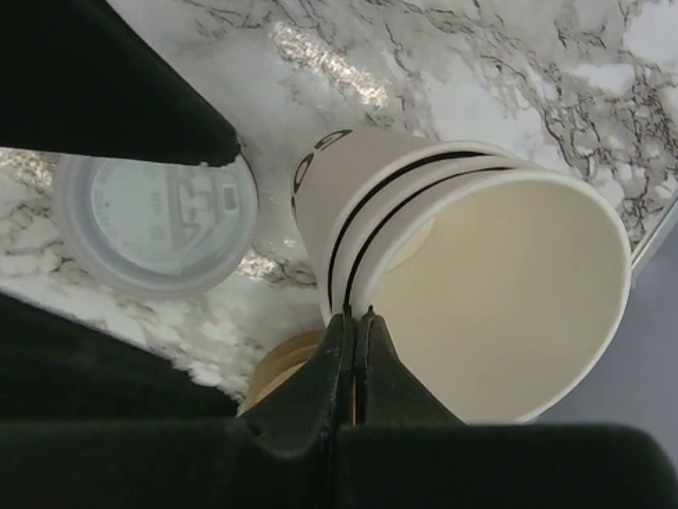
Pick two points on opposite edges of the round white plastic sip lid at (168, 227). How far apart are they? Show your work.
True size ≈ 9.1 cm
Opposite edges: (58, 226), (253, 228)
Apparent size = √((253 − 58)² + (228 − 226)²) = 195 px
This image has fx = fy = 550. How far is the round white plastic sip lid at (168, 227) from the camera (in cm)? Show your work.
Depth = focal length × true size / apparent size = 550 × 9.1 / 195 = 25.7 cm
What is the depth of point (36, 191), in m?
0.270
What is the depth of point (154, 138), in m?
0.161
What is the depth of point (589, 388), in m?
0.394
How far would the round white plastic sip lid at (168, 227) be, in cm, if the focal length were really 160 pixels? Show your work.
Depth = focal length × true size / apparent size = 160 × 9.1 / 195 = 7.5 cm
